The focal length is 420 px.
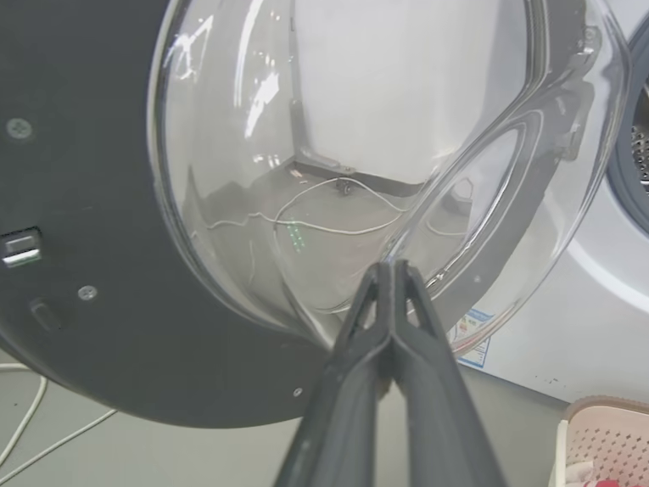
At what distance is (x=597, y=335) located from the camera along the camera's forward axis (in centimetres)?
50.8

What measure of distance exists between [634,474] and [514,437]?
16.5cm

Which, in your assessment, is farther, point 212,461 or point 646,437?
point 212,461

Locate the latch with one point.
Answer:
[21, 247]

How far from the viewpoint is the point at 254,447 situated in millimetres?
634

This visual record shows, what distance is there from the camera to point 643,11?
1.140ft

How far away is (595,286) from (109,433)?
734 mm

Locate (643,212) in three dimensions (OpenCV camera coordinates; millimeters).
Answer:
(370, -37, 427)

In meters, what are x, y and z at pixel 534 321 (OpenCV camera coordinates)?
(0.300, 0.114, 0.554)

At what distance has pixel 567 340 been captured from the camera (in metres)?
0.539

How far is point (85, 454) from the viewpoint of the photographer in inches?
25.76

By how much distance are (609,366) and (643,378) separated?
46 millimetres

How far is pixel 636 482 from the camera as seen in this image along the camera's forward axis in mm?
474

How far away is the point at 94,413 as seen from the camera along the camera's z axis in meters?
0.714

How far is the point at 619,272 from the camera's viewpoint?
467 millimetres

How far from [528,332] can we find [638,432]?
185mm
